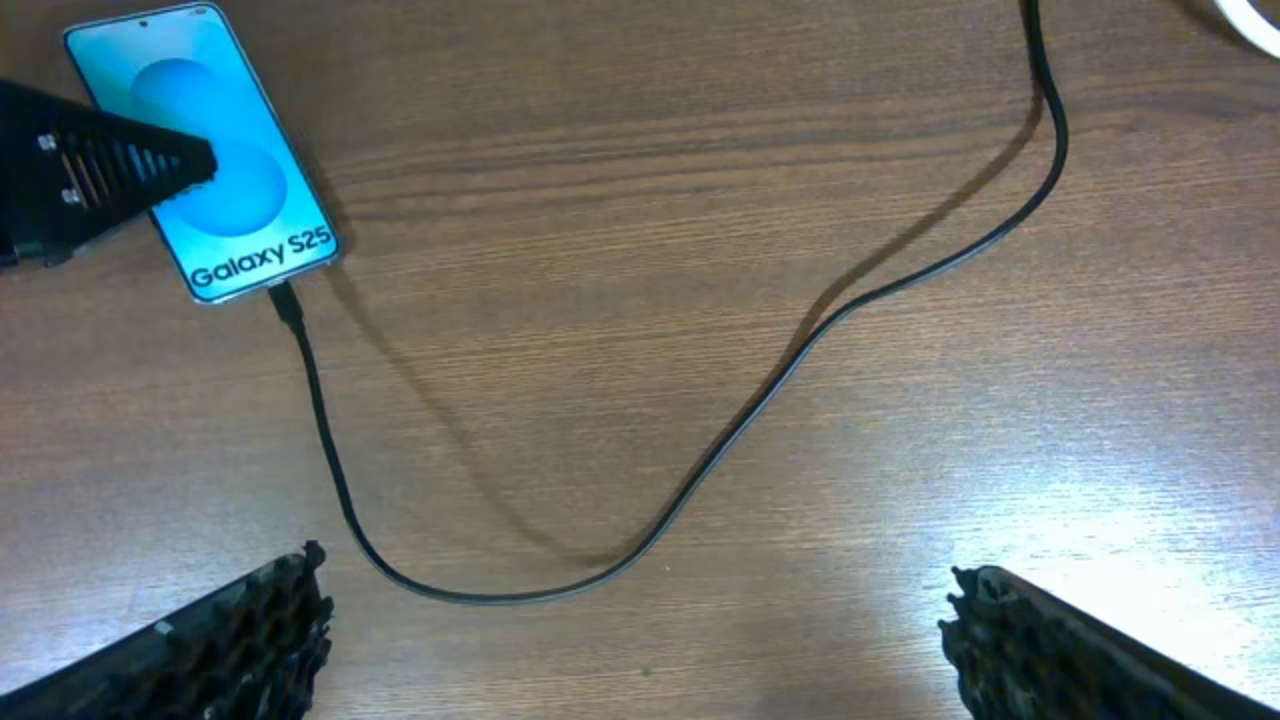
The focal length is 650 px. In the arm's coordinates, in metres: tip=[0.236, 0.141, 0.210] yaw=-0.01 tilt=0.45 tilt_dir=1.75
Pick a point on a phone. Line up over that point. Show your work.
Phone: at (163, 61)
Spot straight below the gripper: (676, 435)
Error right in the picture ≈ -0.247 m
Error up in the picture ≈ 0.178 m
Picture right, in the arm's axes = (cos(yaw), sin(yaw)) = (cos(-0.01), sin(-0.01)) = (1.000, -0.010)
Picture up, in the arm's axes = (-sin(yaw), cos(yaw)) = (0.010, 1.000)
Move = error right × picture right + error up × picture up = -0.247 × (1.000, -0.010) + 0.178 × (0.010, 1.000) = (-0.245, 0.180) m
Target = tip + move = (0.236, 0.141) + (-0.245, 0.180) = (-0.009, 0.321) m
Distance to move = √((-0.245)² + 0.180²) = 0.304 m
Already lined up (within 0.02 m)? 0.304 ≥ 0.02, so no
